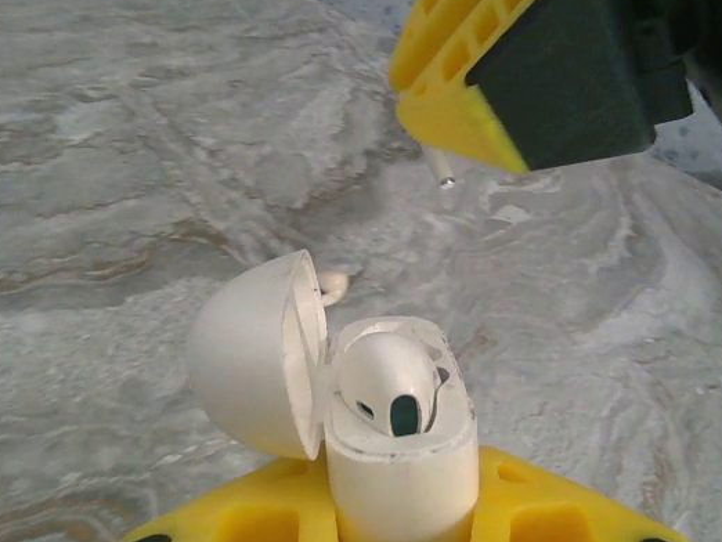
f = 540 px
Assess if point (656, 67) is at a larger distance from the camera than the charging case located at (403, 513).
Yes
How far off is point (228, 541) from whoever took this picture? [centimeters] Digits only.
6.6
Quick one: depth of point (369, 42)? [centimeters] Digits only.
56.1
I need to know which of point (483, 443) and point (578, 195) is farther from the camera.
point (578, 195)
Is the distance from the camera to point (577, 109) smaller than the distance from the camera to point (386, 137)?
Yes
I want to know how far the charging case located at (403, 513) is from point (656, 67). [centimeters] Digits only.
12.1
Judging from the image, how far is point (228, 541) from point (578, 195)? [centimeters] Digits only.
44.3
